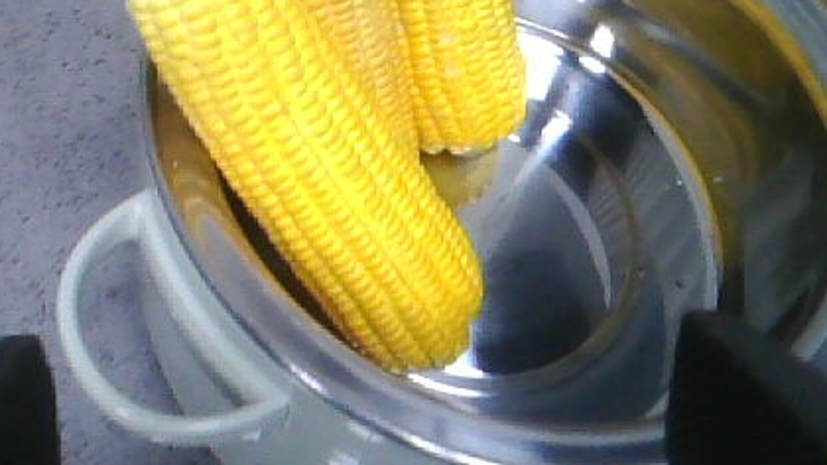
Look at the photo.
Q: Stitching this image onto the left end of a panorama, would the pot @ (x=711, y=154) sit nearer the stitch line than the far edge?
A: yes
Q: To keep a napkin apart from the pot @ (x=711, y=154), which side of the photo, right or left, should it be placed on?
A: left
